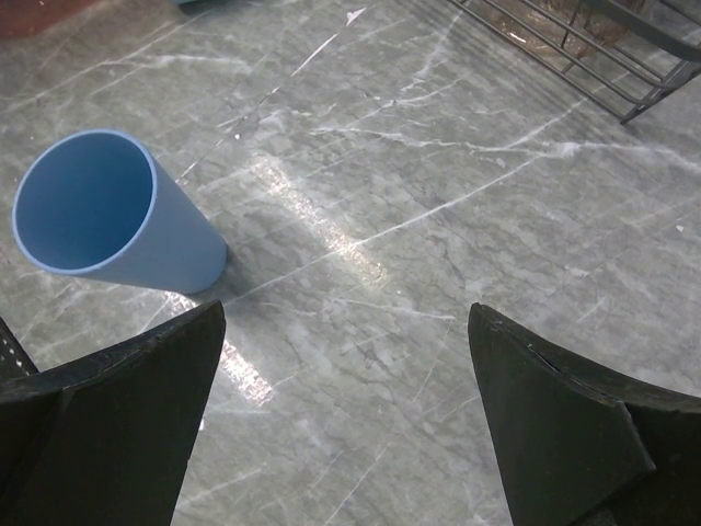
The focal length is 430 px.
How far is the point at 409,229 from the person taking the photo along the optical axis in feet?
1.136

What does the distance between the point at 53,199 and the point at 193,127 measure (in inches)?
6.44

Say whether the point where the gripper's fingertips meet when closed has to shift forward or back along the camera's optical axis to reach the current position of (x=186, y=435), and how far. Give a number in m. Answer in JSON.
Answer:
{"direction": "back", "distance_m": 0.030}

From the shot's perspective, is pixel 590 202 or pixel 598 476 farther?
pixel 590 202

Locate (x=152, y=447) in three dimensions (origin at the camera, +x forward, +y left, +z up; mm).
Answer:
(101, 49, -44)

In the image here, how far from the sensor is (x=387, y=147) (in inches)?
14.47

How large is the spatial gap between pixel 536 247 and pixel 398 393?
153 mm

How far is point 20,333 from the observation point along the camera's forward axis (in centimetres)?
36.1

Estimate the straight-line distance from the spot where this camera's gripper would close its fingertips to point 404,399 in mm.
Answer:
188

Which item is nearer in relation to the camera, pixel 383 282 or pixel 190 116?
pixel 383 282

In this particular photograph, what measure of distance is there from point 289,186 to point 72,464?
1.020 feet

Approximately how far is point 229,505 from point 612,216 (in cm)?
35.9

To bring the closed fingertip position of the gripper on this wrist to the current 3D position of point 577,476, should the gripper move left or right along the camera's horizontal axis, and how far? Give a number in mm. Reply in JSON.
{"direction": "right", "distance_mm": 44}

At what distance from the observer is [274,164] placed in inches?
14.77

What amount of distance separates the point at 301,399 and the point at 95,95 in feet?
1.164

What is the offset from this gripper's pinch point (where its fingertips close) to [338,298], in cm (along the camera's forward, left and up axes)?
(18.9, 1.0, -1.1)

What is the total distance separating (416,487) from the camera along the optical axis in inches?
11.70

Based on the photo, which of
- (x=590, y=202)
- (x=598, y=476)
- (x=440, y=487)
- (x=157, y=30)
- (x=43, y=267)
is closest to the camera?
(x=598, y=476)

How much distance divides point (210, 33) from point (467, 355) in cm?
38.5

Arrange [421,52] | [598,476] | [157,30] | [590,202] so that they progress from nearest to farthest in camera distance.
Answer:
[598,476] → [590,202] → [421,52] → [157,30]

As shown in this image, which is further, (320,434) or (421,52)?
(421,52)

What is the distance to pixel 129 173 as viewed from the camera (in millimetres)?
282

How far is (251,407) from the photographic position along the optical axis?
324mm

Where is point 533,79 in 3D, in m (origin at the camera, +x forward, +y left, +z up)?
(0.369, -0.151, 0.156)

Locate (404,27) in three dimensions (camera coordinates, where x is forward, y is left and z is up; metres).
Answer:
(0.398, -0.043, 0.216)

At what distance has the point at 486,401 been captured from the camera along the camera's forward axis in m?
0.129

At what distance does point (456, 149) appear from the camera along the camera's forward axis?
36.0cm
